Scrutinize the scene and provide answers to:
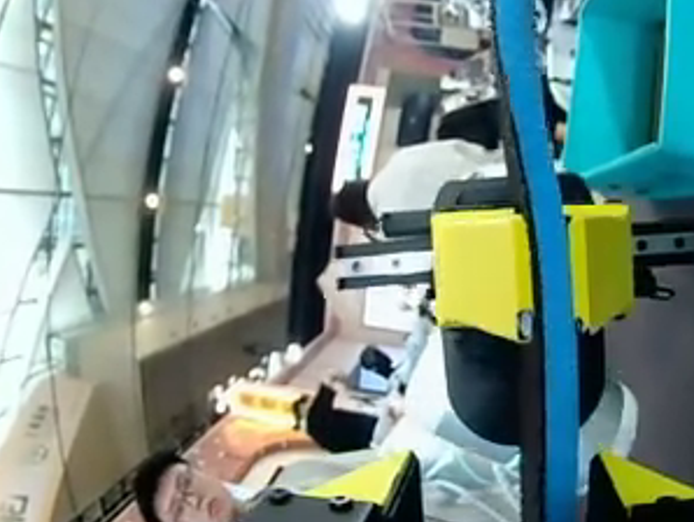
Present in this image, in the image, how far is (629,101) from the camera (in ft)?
2.059

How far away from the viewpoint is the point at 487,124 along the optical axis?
1.801m

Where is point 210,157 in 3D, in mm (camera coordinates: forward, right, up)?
(6632, -1974, 1408)

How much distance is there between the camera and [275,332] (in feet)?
25.744

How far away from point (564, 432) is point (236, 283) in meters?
7.487

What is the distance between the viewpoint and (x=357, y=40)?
20.790ft

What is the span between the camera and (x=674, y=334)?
0.496m

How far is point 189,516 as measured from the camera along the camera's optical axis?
897 mm

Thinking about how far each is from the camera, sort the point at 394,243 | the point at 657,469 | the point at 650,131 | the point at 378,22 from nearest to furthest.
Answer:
the point at 394,243 < the point at 657,469 < the point at 650,131 < the point at 378,22

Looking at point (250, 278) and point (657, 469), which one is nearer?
point (657, 469)

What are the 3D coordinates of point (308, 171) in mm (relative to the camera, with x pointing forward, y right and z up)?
(7231, -607, 1307)

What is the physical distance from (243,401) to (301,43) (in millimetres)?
4697

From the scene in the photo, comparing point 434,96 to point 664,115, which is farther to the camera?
point 434,96

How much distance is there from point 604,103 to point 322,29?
21.219ft

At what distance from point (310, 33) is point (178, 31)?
1.867 m

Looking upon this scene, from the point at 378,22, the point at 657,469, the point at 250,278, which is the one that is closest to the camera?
the point at 657,469

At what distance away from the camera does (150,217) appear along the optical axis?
5.912m

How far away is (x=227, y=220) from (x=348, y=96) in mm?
2423

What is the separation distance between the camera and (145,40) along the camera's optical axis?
210.17 inches

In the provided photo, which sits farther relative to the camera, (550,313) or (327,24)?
(327,24)

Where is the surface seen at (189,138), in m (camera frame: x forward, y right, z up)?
(6.237, -2.187, 1.582)

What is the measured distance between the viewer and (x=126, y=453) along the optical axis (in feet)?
17.303

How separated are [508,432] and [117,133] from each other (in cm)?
607.6
